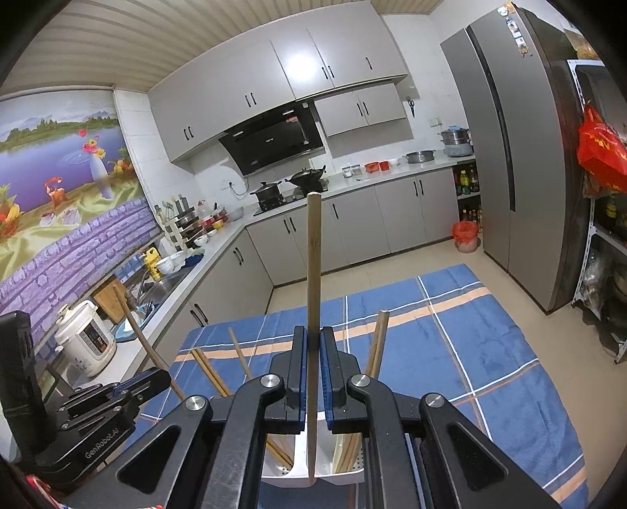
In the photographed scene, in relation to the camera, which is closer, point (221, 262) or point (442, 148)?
point (221, 262)

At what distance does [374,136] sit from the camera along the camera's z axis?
2.152 meters

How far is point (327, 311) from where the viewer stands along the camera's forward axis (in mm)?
568

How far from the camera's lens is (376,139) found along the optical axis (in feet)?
7.122

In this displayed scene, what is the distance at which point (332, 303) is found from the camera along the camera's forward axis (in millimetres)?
588

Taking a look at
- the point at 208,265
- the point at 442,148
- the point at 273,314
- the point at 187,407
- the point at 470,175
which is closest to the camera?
the point at 187,407

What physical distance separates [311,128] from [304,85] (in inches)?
17.78

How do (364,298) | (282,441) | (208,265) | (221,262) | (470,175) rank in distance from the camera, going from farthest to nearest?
(470,175) > (221,262) > (208,265) > (364,298) > (282,441)

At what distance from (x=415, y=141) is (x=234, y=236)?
2091mm

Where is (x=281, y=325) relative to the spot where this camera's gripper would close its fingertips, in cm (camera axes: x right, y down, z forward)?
(-7.1, 9.8, 45.0)

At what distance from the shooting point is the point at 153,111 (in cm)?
172.0

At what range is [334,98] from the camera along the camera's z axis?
176.4cm

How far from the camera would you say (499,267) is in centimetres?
147.4

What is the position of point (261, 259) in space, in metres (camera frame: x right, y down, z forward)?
(-0.464, -0.109, 2.306)

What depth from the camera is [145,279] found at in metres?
1.472

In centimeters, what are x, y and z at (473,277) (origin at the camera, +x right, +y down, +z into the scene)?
(38.2, 1.6, 46.5)

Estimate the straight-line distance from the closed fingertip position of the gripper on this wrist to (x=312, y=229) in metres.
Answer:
0.059

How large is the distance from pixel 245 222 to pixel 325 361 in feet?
7.090

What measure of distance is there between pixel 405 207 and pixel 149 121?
2672mm

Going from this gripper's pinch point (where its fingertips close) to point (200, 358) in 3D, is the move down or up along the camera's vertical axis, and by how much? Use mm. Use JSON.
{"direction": "down", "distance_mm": 68}

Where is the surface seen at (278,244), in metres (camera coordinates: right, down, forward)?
(-0.284, -0.249, 2.218)

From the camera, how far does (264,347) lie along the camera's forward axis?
1.738 ft

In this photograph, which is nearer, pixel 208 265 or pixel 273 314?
pixel 273 314

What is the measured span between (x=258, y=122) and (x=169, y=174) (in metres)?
1.025

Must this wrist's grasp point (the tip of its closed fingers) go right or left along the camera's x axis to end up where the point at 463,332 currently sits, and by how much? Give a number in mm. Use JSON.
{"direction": "right", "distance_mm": 278}

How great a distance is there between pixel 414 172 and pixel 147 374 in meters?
2.179

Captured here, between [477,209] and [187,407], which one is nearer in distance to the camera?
[187,407]
